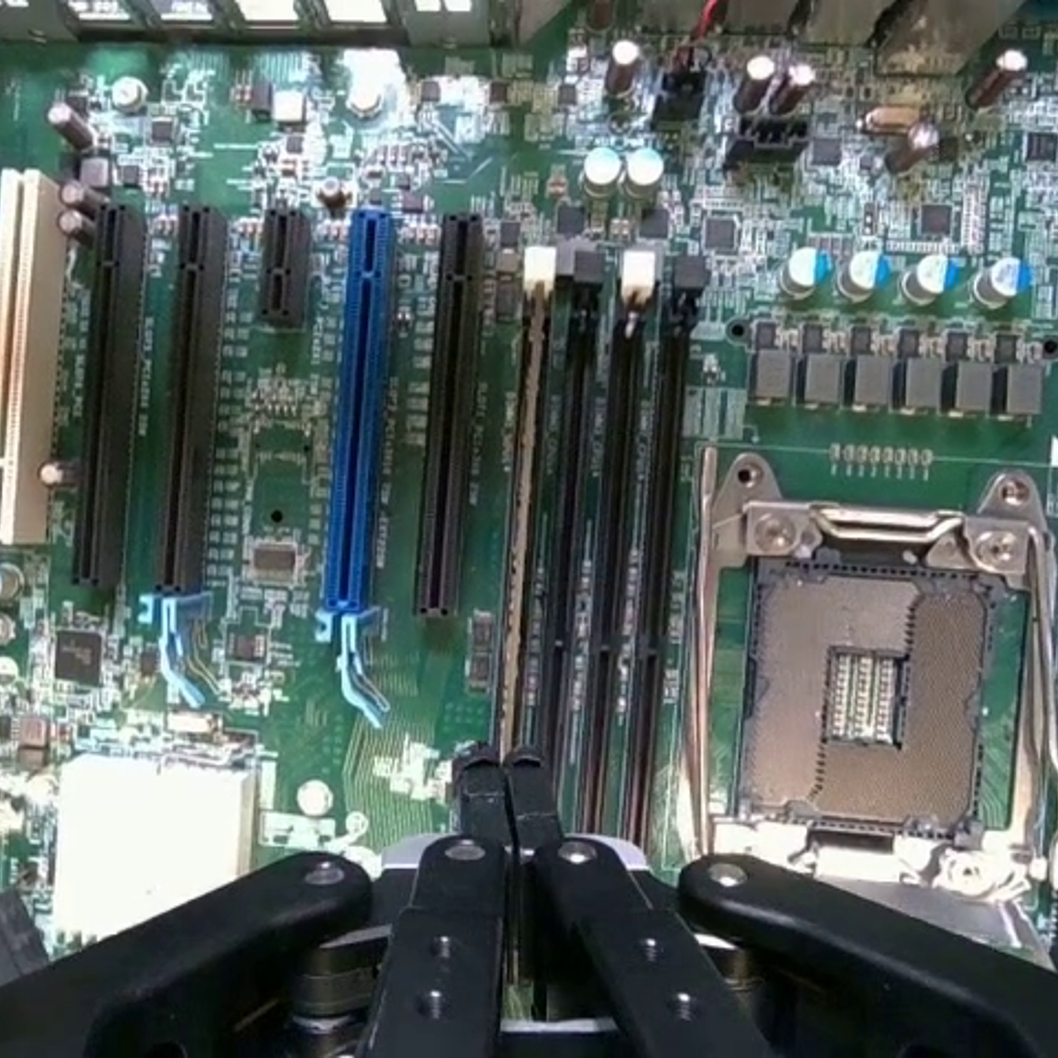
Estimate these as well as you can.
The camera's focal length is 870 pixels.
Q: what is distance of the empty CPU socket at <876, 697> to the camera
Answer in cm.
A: 19.1 centimetres
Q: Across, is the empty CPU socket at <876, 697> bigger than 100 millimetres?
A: nope
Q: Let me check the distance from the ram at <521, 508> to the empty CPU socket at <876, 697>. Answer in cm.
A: 8.9 centimetres
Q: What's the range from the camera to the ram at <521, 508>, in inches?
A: 7.8 inches
